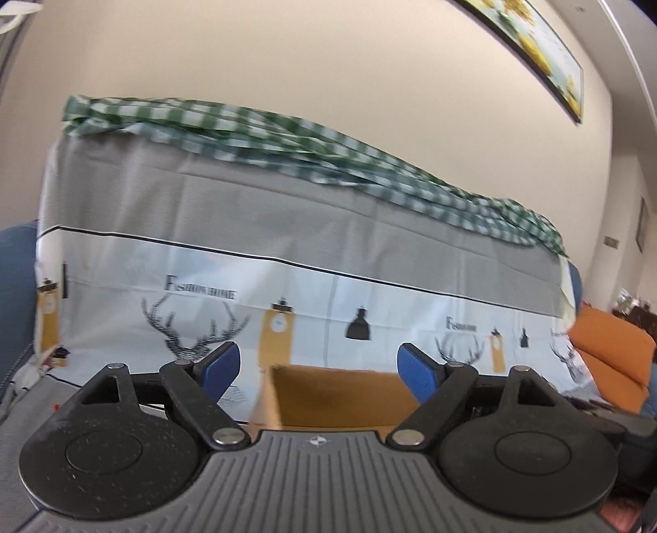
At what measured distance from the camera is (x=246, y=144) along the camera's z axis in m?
0.496

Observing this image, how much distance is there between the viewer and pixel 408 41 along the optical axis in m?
0.705

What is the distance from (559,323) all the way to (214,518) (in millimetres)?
1363

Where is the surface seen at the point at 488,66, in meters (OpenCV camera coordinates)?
(0.626, -0.772, 0.806)

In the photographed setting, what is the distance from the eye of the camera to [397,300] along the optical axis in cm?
65.2

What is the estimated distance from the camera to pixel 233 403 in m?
0.428

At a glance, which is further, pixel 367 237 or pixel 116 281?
pixel 367 237

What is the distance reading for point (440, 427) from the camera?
0.209 ft

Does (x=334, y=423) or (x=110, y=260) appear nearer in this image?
(x=334, y=423)

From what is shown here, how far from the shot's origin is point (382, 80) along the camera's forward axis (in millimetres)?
719

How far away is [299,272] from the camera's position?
574 millimetres

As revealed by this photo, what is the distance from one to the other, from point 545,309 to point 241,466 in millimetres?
1224

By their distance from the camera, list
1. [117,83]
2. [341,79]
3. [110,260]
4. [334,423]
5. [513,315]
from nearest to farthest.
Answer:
[334,423]
[110,260]
[117,83]
[341,79]
[513,315]

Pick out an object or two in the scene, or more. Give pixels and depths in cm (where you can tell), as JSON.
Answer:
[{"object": "open cardboard box", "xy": [328, 389], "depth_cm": 37.4}, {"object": "orange cushion", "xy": [607, 361]}]

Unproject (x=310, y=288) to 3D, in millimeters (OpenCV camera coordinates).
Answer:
(-17, 27, 582)

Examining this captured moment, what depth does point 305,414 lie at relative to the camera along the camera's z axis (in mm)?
382

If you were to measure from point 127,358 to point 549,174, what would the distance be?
157.3cm

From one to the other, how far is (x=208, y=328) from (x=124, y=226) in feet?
0.762
